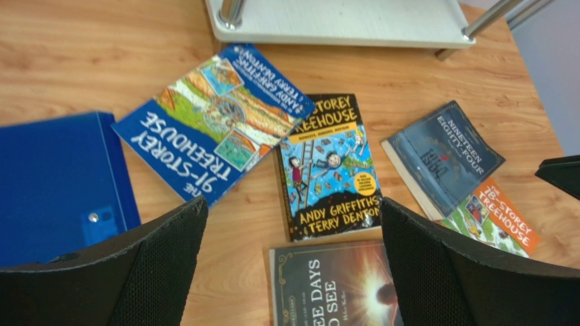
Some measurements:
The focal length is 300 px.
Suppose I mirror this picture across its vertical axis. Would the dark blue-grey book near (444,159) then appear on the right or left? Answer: left
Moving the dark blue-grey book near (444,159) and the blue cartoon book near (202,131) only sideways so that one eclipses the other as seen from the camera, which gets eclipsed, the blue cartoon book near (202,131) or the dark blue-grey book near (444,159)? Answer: the dark blue-grey book
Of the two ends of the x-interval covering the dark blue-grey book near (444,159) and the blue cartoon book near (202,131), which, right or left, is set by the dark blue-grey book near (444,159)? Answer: right
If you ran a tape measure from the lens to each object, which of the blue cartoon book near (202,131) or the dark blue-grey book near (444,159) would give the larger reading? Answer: the dark blue-grey book
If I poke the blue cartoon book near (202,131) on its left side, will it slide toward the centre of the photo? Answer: yes
